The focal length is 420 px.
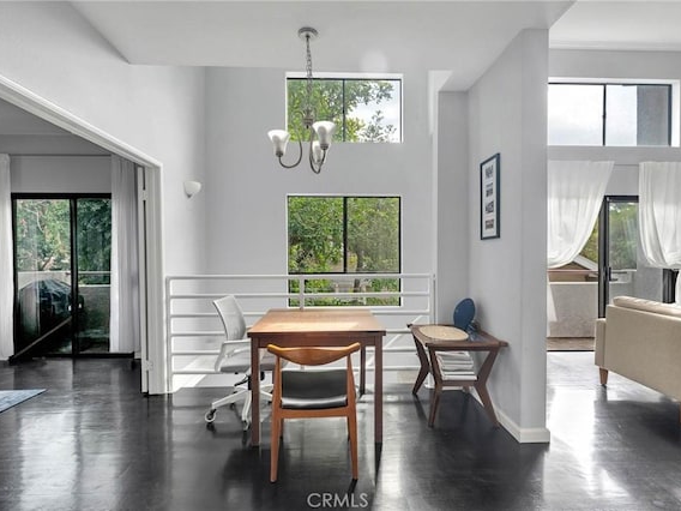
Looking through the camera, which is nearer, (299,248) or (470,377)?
(470,377)

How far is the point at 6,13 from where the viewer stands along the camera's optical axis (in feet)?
6.25

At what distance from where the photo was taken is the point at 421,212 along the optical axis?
5.60m

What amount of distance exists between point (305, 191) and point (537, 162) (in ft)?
10.9

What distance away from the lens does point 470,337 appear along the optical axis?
10.6 feet

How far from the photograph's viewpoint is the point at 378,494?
219 centimetres

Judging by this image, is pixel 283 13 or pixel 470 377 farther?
pixel 470 377

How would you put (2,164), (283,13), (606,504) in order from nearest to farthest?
(606,504), (283,13), (2,164)

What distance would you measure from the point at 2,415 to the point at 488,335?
3857mm

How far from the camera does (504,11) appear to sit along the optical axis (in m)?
2.50

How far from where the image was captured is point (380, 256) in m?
5.73

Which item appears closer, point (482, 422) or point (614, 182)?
point (482, 422)

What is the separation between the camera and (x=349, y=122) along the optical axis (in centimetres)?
571

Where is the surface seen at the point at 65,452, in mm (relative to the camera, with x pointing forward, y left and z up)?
(2689, 1760, -1262)

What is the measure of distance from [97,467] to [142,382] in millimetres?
1403

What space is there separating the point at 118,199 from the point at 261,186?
171 centimetres

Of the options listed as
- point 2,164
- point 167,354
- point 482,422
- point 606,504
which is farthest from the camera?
point 2,164

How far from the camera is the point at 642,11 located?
4160mm

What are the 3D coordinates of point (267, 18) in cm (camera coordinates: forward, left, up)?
(259, 45, 146)

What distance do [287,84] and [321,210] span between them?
1.73 metres

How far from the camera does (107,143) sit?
9.45 feet

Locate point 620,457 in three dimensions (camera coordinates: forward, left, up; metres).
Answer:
(2.59, -1.72, -1.24)

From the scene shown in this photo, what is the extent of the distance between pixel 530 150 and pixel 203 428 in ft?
9.69
